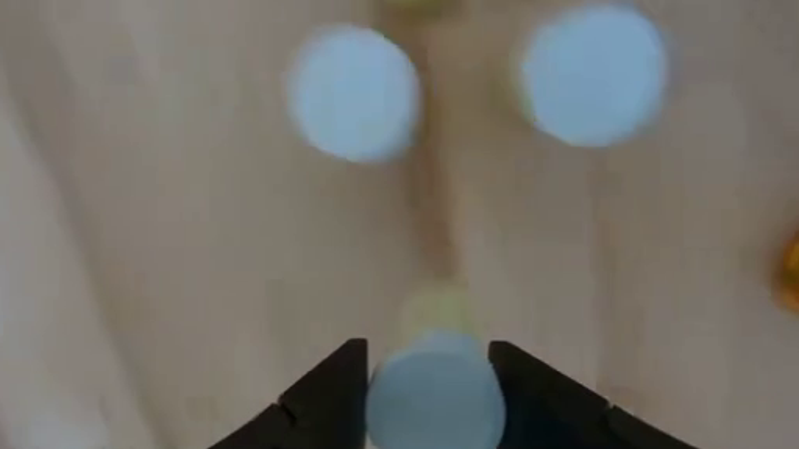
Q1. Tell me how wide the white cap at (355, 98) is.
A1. 2.7cm

